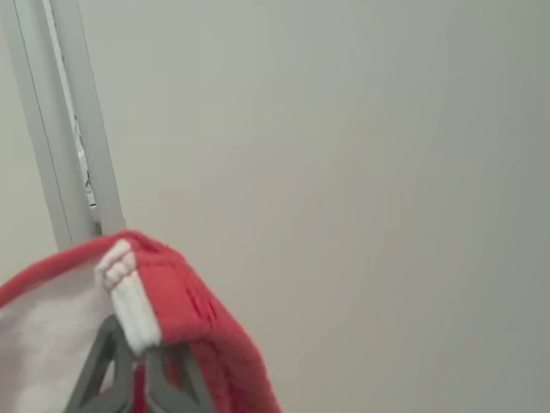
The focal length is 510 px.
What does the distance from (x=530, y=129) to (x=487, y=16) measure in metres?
0.076

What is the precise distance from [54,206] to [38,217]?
2.3 cm

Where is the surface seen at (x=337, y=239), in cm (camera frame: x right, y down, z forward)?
(4.4, 2.6, 40.8)

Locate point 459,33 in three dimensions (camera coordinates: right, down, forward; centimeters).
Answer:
(11.3, -11.0, 37.3)

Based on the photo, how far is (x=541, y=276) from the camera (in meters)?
0.384

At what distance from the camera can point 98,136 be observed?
43.9 cm

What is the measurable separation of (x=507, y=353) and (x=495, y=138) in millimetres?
147

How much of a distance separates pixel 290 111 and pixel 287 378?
0.217m

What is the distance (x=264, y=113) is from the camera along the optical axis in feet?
1.332

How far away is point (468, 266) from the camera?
0.392 m

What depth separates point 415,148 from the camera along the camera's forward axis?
38.8cm

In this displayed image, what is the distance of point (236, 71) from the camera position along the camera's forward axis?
1.330ft

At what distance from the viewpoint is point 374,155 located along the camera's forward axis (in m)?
0.395

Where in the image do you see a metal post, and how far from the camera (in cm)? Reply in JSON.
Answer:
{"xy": [53, 78], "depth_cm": 43.8}

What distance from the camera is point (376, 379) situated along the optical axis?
1.369 ft
